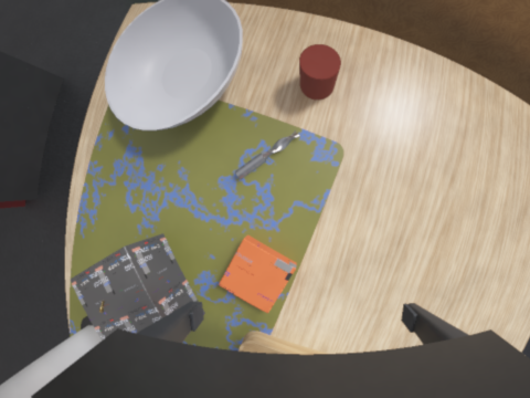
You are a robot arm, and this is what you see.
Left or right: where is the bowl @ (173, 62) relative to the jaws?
Left.
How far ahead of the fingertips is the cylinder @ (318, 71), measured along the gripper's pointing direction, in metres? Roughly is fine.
0.13 metres.
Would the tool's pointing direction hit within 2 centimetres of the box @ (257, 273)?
No.
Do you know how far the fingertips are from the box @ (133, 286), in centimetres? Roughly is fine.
21 centimetres.
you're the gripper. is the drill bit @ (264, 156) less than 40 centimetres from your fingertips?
Yes.
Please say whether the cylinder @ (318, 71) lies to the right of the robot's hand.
Yes.
